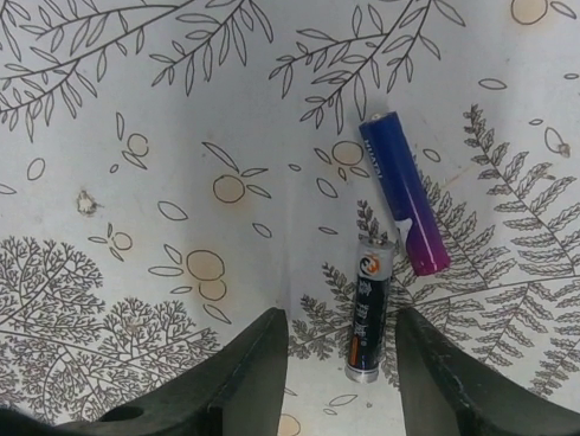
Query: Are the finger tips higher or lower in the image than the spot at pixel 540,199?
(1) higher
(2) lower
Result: (2)
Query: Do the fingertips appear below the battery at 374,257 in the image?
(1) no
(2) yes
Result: (2)
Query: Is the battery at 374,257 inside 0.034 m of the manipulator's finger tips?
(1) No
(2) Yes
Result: (2)
